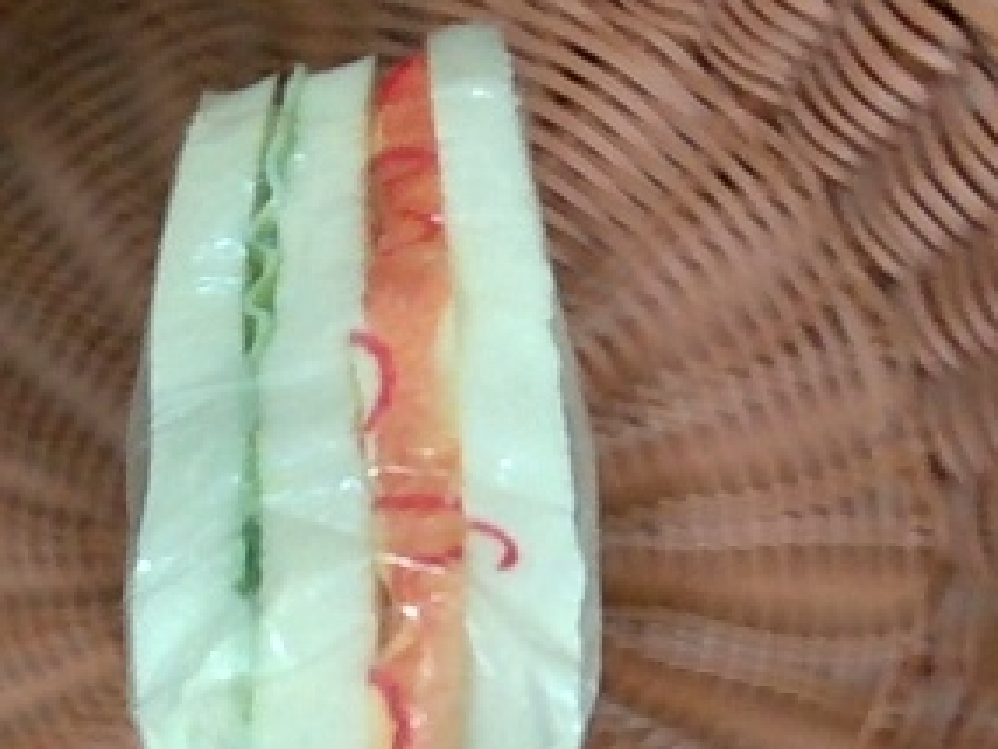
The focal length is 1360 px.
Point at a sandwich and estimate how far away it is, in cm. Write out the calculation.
Position in the image: (365, 617)
Edge pixels: (127, 633), (597, 633)
Span in pixels = 597 - 127 = 470 px
Physical span ~ 4.7 cm
Distance from the camera = focal length * physical span / span in pixels = 1360 * 4.7 / 470 = 13.6 cm
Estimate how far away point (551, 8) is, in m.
0.24
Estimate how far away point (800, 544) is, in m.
0.24
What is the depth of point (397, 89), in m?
0.16
